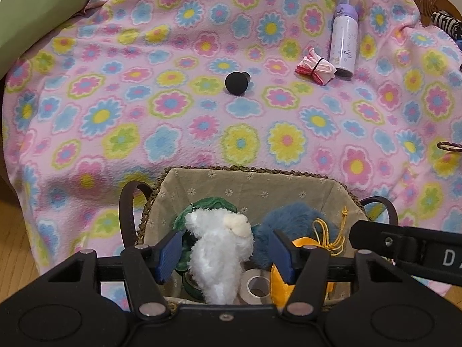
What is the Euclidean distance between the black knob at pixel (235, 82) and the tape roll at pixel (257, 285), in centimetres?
About 31.4 centimetres
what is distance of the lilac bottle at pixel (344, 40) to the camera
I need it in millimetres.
About 472 millimetres
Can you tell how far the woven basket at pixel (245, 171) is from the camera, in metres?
About 0.307 metres
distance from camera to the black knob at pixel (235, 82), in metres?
About 0.396 metres
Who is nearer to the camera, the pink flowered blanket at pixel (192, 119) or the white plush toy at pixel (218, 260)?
The white plush toy
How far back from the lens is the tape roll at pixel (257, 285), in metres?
About 0.215 metres
